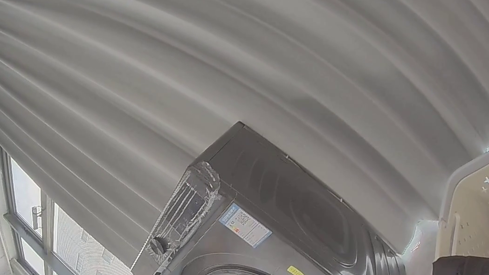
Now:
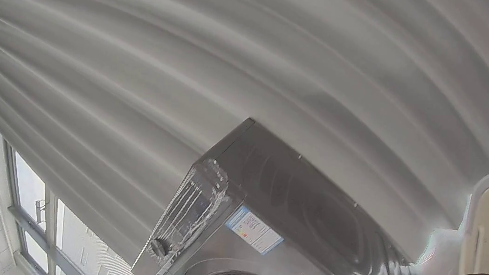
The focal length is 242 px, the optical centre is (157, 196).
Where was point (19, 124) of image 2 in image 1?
[15, 131]
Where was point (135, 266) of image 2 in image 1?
[135, 265]
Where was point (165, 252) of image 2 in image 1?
[163, 250]
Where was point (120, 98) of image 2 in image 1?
[115, 105]
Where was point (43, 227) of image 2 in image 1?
[40, 233]
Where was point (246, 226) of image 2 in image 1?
[237, 221]
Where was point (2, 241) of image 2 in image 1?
out of view
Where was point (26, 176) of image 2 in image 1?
[22, 183]
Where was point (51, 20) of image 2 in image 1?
[46, 30]
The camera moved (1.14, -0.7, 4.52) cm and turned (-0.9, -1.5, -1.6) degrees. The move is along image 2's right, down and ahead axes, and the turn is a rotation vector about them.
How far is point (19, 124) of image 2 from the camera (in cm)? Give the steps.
In image 1: (15, 131)
Lens distortion: too large to triangulate
Estimated depth ≈ 163.4 cm
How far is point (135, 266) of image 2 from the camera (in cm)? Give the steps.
In image 1: (135, 265)
Lens distortion: small
Corrected for the turn = (135, 265) rotated by (0.9, 1.5, 1.6) degrees = (140, 260)
Shift in y = 260 - 266 = -6 px, too small to triangulate
Estimated depth ≈ 84.8 cm
